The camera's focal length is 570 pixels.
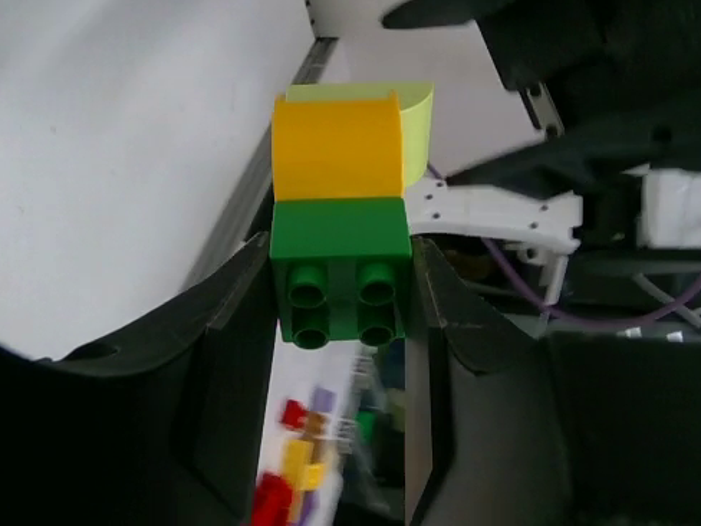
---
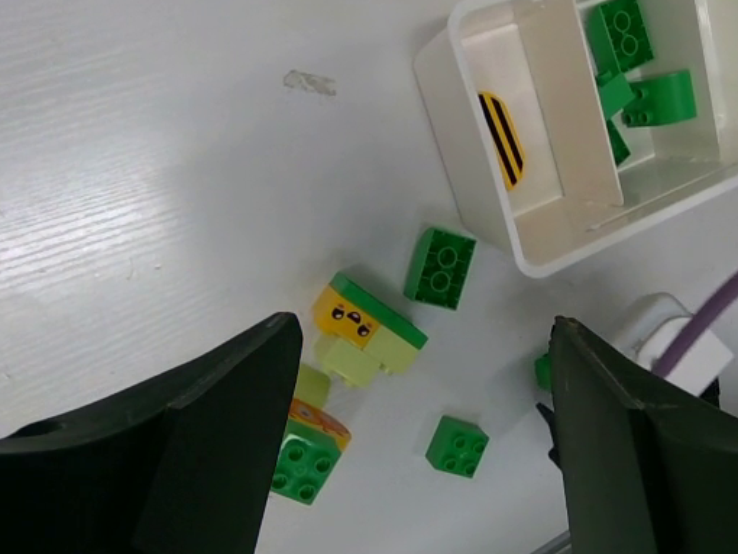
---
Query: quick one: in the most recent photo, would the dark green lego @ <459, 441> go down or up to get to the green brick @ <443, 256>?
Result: up
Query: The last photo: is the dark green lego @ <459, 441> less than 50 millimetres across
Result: yes
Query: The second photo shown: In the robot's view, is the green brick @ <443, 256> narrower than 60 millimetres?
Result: yes
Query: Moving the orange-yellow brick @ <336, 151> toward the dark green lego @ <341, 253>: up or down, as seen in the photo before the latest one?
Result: down
